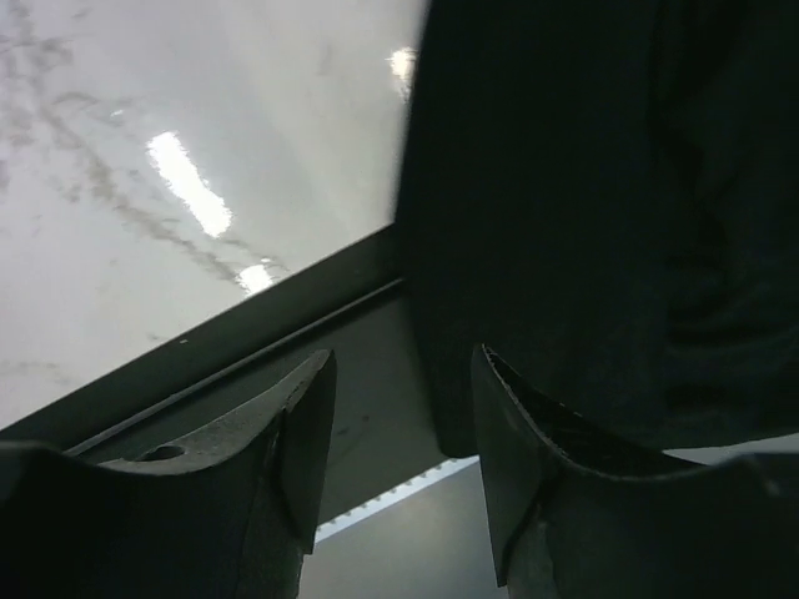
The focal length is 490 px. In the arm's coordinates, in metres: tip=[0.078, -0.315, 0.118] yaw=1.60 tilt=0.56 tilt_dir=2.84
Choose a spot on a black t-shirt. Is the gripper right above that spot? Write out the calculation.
Black t-shirt: at (574, 200)
Going straight down, the gripper lands at: (359, 265)
Offset right in the picture ≈ 0.112 m
Offset up in the picture ≈ 0.030 m
Picture right, in the arm's axes = (cos(yaw), sin(yaw)) = (cos(1.60), sin(1.60)) = (-0.029, 1.000)
Picture up, in the arm's axes = (-sin(yaw), cos(yaw)) = (-1.000, -0.029)
Move = offset right × picture right + offset up × picture up = 0.112 × (-0.029, 1.000) + 0.030 × (-1.000, -0.029) = (-0.033, 0.111) m
New position = tip + move = (0.078, -0.315) + (-0.033, 0.111) = (0.045, -0.204) m
Distance to move = √((-0.033)² + 0.111²) = 0.116 m
Lined up (within 0.02 m)? 0.116 ≥ 0.02, so no
